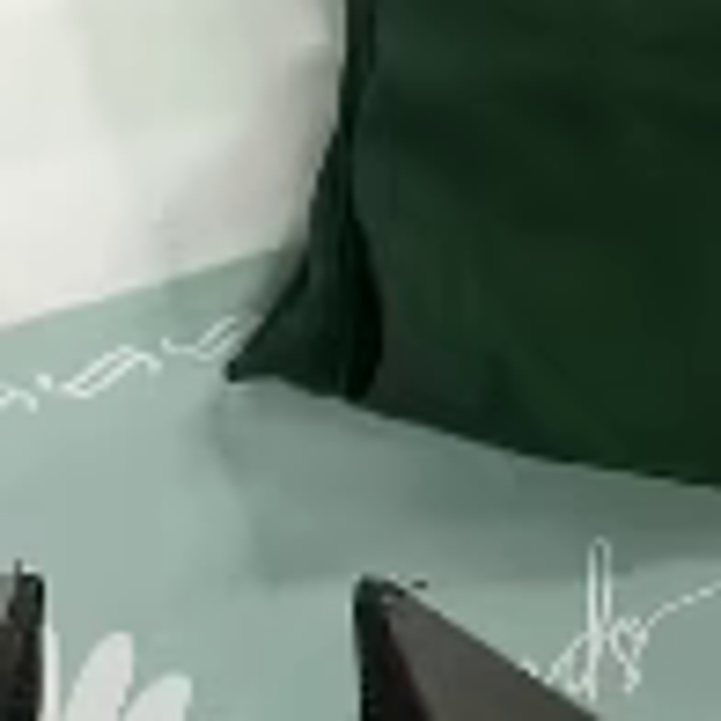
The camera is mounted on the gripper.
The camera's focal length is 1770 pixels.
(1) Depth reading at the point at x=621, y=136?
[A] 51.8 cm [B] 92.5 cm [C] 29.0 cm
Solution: [A]
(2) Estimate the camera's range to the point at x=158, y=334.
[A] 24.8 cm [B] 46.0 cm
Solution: [B]
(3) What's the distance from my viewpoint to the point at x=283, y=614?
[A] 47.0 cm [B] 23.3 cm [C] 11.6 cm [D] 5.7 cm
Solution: [A]
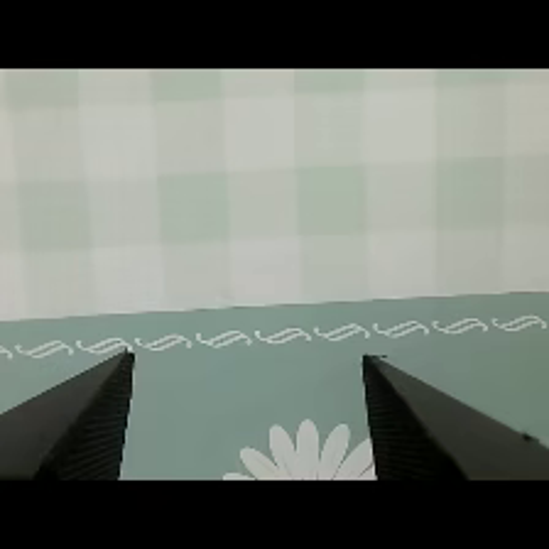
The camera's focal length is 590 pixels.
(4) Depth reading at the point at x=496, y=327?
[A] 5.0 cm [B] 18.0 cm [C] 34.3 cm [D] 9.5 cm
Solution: [C]
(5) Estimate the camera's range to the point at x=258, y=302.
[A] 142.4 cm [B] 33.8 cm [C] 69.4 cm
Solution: [B]
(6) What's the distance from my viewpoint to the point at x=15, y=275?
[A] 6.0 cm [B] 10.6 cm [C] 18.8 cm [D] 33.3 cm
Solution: [D]
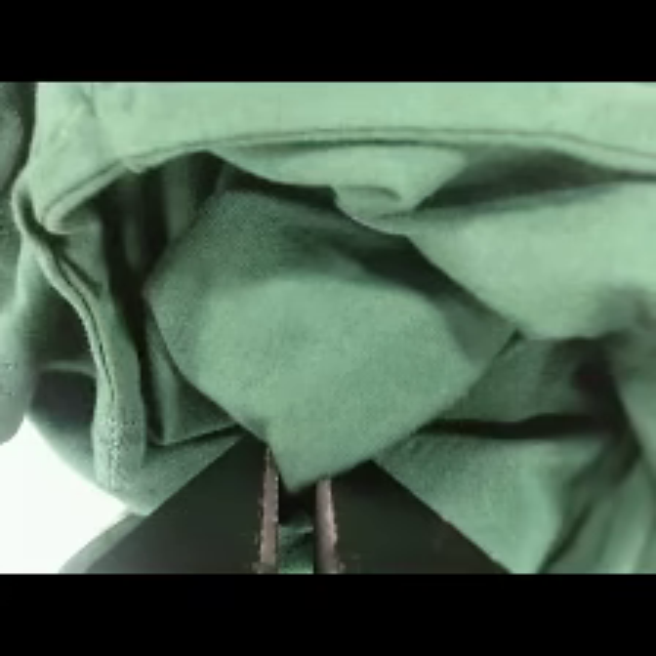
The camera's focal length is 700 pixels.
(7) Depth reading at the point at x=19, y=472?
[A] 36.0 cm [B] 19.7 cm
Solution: [B]
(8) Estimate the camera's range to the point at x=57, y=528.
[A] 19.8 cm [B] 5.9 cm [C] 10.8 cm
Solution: [A]
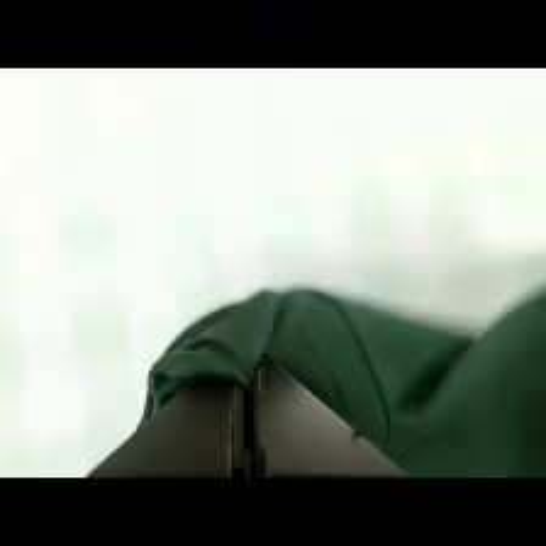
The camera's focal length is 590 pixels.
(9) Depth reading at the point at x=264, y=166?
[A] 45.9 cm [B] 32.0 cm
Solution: [A]
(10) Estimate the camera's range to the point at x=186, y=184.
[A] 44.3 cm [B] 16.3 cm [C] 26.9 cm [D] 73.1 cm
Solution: [A]
